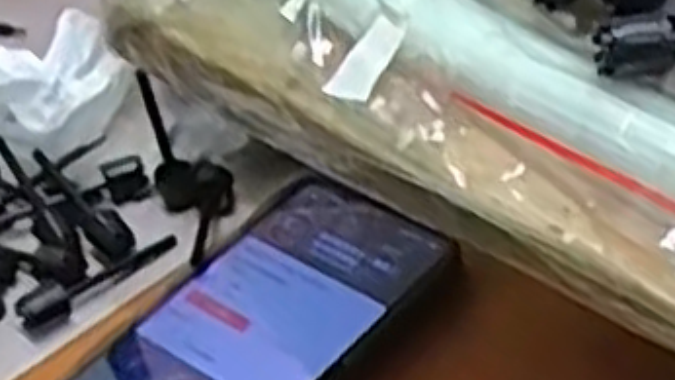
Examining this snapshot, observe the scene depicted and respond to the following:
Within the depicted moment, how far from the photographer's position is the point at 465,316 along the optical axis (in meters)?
0.438

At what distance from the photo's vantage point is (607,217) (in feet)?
0.917

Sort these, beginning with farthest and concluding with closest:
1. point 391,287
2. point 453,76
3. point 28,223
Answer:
point 28,223 → point 391,287 → point 453,76

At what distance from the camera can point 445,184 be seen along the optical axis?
1.000 feet

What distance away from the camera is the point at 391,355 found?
43.3cm

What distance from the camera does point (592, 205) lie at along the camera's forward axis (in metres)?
0.282

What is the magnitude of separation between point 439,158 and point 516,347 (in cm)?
12.6

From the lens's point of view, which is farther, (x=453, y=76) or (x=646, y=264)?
(x=453, y=76)

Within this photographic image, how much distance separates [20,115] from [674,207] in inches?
12.76

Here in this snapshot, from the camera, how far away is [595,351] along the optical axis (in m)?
0.394

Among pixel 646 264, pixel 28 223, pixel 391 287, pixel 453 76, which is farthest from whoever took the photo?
pixel 28 223

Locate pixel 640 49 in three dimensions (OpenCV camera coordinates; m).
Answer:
(0.069, -0.032, 0.290)

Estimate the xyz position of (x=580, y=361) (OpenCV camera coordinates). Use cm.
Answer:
(7.5, 5.3, 39.8)

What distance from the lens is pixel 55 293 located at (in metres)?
0.482

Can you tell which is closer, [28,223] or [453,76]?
[453,76]

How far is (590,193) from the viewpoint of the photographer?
28.4 centimetres

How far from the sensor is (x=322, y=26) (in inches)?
13.35

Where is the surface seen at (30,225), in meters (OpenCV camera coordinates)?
(-0.116, 0.014, 0.513)

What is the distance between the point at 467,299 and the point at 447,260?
0.78 inches

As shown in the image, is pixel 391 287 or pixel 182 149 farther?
pixel 182 149

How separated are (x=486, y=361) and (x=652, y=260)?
159 mm

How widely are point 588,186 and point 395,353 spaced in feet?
0.536

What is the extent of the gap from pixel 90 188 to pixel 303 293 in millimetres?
122
